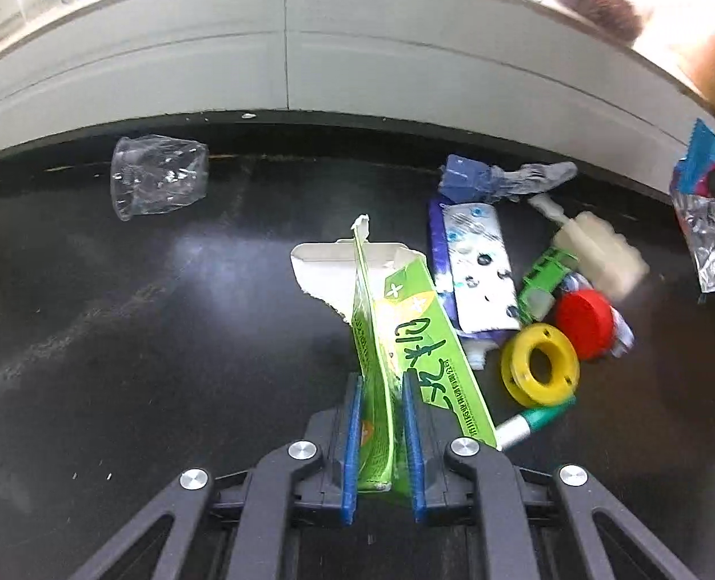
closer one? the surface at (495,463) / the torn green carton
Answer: surface at (495,463)
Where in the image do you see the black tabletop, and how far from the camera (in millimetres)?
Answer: (91,325), 211mm
